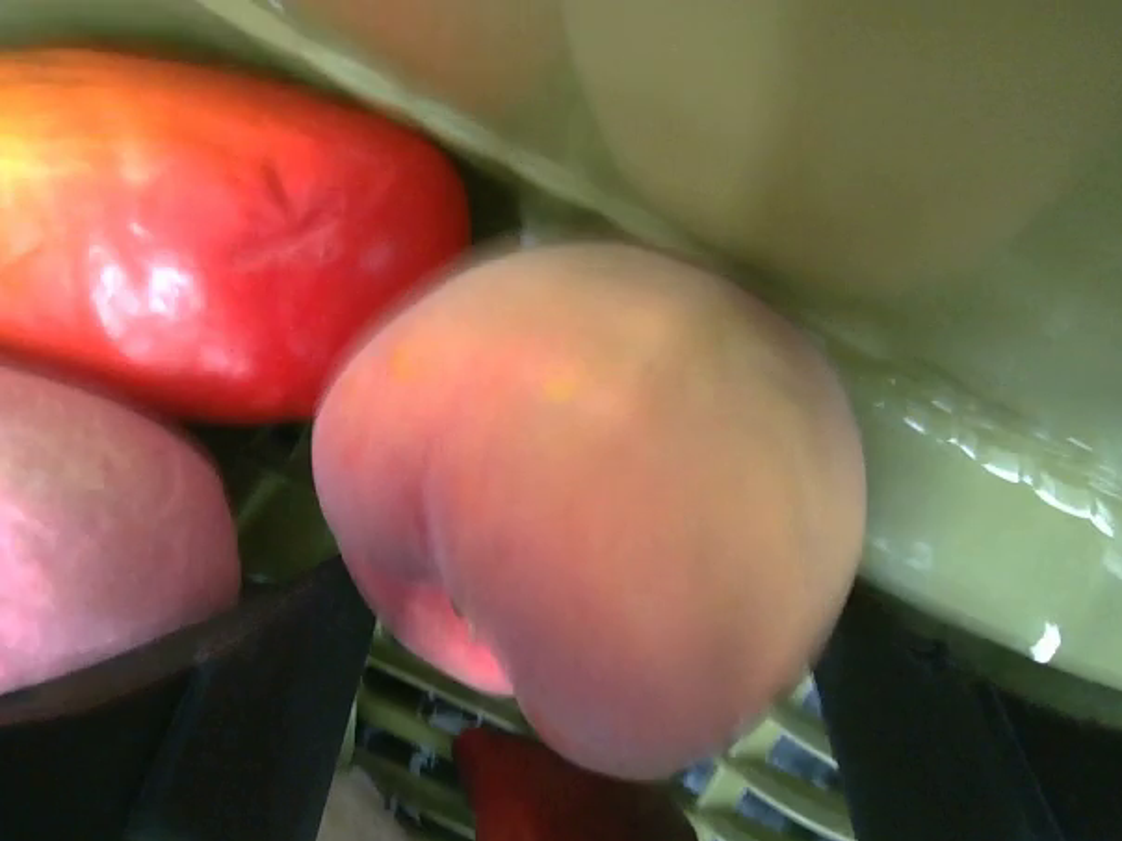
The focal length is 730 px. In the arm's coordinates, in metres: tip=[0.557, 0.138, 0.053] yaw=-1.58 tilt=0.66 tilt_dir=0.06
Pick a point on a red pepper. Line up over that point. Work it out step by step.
Red pepper: at (208, 223)
Spot straight below the gripper: (587, 546)
Offset right in the picture ~ -0.051 m
Offset up in the picture ~ 0.060 m
Picture right, in the arm's axes = (cos(yaw), sin(yaw)) = (cos(-1.58), sin(-1.58)) = (-0.009, -1.000)
Picture up, in the arm's axes = (-sin(yaw), cos(yaw)) = (1.000, -0.009)
Move = offset right * picture right + offset up * picture up = -0.051 * (-0.009, -1.000) + 0.060 * (1.000, -0.009) = (0.060, 0.050) m
Goal = tip + move = (0.557, 0.138) + (0.060, 0.050) = (0.617, 0.188) m
Length of the move = sqrt(0.060**2 + 0.050**2) = 0.078 m
Lined up before moving (within 0.02 m)? 0.078 >= 0.02, so no
